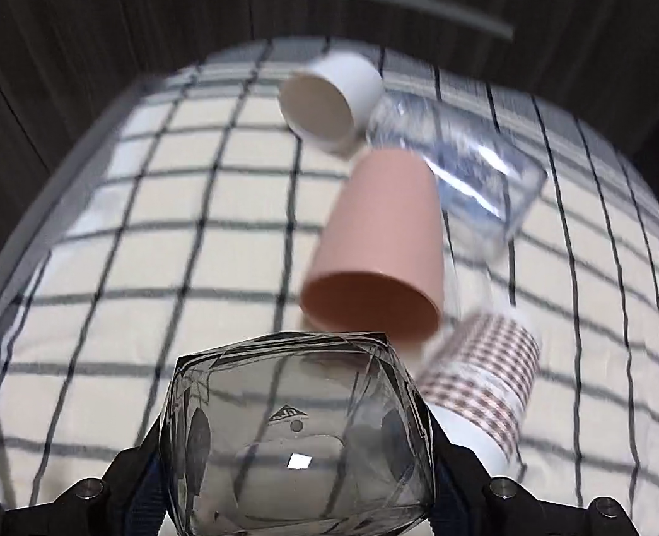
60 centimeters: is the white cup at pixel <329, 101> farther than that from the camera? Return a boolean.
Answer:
false
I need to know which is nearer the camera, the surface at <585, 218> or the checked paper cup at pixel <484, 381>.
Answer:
the checked paper cup at pixel <484, 381>
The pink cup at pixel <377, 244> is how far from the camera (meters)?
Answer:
approximately 0.180 meters
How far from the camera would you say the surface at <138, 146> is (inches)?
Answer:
approximately 11.8 inches
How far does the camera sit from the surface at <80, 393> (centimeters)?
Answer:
approximately 19.1 centimeters
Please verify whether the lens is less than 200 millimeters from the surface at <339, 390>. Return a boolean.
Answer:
true
